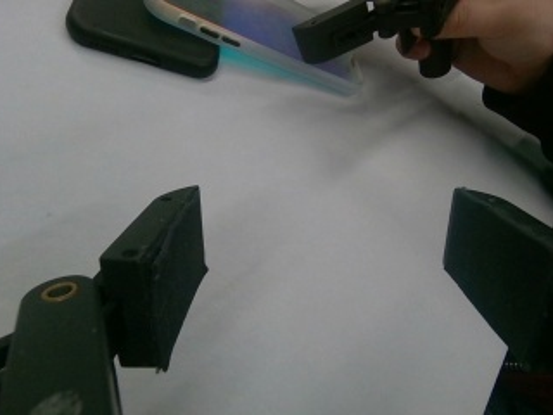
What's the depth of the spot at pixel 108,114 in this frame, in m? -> 0.179 m
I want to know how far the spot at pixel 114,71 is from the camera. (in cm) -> 19.3 cm
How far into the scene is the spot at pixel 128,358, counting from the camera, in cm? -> 7.2 cm
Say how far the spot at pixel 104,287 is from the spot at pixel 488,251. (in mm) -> 83 mm
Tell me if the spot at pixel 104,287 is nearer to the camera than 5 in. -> Yep
